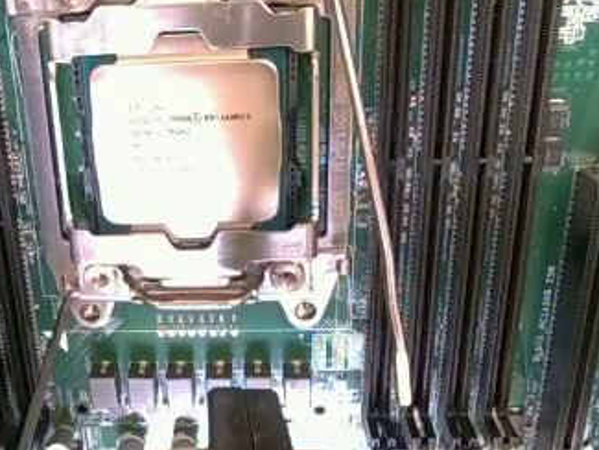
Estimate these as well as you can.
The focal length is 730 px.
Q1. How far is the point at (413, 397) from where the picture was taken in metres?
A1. roughly 0.201 m

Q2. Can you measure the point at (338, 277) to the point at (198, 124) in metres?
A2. roughly 0.055 m

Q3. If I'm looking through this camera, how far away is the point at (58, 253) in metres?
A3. roughly 0.179 m

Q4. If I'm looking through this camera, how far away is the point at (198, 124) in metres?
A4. roughly 0.163 m

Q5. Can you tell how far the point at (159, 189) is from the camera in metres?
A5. roughly 0.168 m

